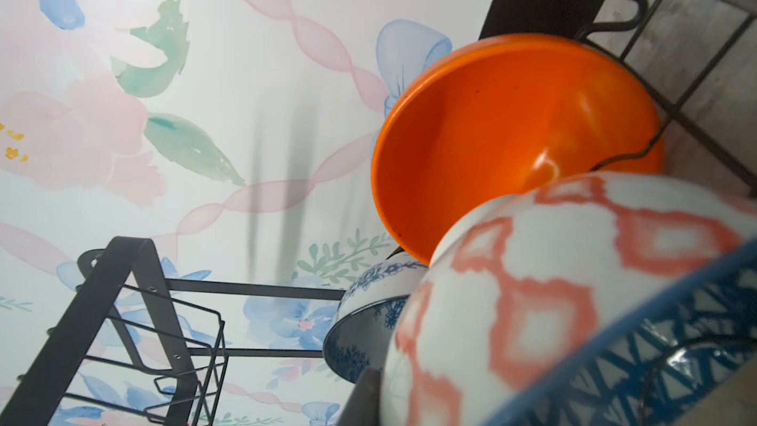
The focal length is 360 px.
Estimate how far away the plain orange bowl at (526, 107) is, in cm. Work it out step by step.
Actual span: about 10.0 cm
Edges: (373, 192), (620, 64)
Apparent span = sqrt((620 - 373)^2 + (192 - 64)^2) = 278 px
Distance = focal length * actual span / apparent span = 360 * 10.0 / 278 = 12.9 cm
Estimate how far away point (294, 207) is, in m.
0.370
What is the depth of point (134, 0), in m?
0.254
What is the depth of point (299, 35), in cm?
28.0
